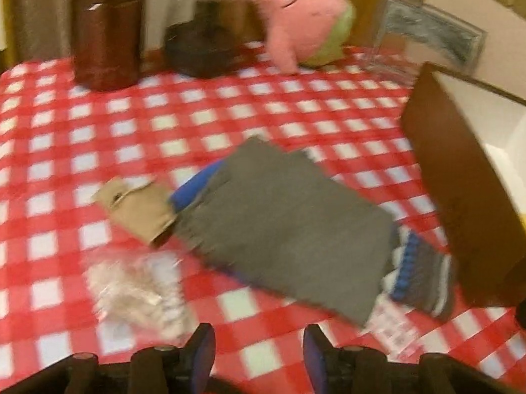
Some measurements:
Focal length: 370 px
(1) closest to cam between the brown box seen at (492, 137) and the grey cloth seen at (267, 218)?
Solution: grey cloth
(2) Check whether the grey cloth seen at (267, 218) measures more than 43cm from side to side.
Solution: no
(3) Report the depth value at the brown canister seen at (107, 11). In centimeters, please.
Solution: 39
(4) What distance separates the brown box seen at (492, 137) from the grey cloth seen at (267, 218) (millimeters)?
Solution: 500
